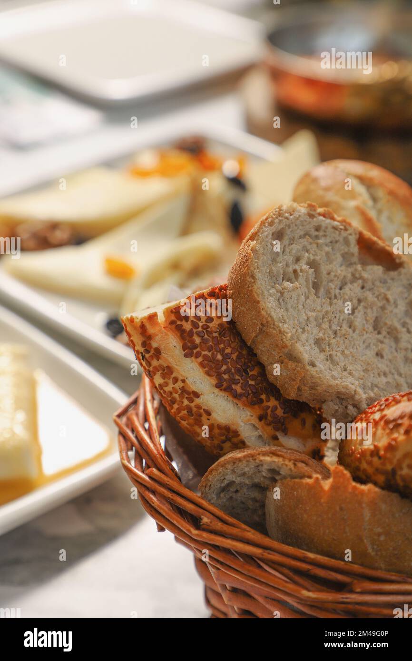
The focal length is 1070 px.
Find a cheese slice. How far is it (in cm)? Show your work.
Location: (95, 252)
Edge pixels: (30, 284), (185, 220)
Size in pixels = sqrt((185 - 30)**2 + (284 - 220)**2) = 168 px
Real size ~ 11.0 cm
Distance = focal length * real size / size in pixels = 1070 * 11.0 / 168 = 70.1 cm
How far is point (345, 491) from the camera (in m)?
0.382
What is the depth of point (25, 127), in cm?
93.5
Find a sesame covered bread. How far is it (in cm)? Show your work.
Location: (217, 378)
Edge pixels: (143, 310), (320, 455)
Size in pixels = sqrt((320 - 143)**2 + (455 - 310)**2) = 229 px
Real size ~ 9.1 cm
Distance = focal length * real size / size in pixels = 1070 * 9.1 / 229 = 42.5 cm
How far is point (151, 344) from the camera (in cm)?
42.1
